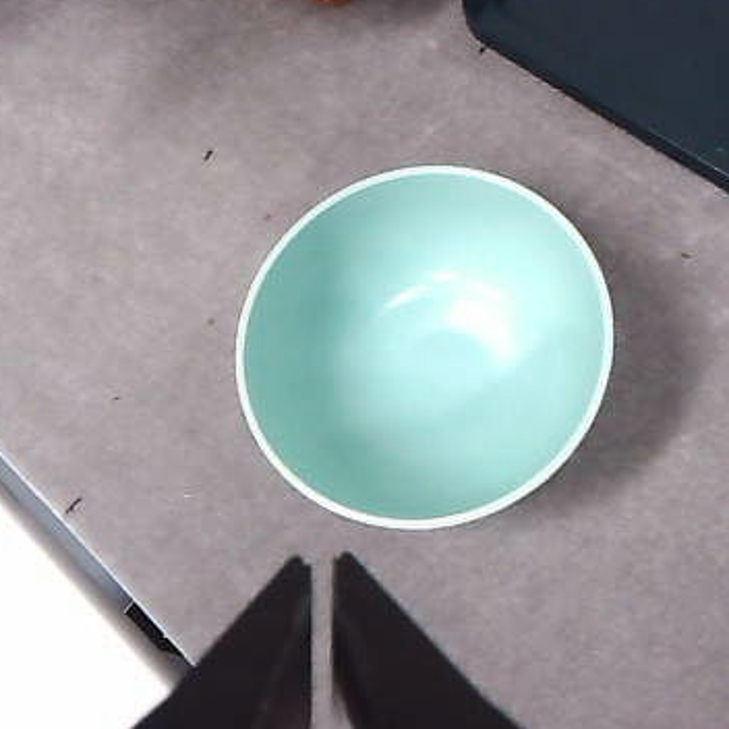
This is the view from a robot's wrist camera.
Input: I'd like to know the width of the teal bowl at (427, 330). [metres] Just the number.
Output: 0.116
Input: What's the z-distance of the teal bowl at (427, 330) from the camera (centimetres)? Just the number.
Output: 34.5
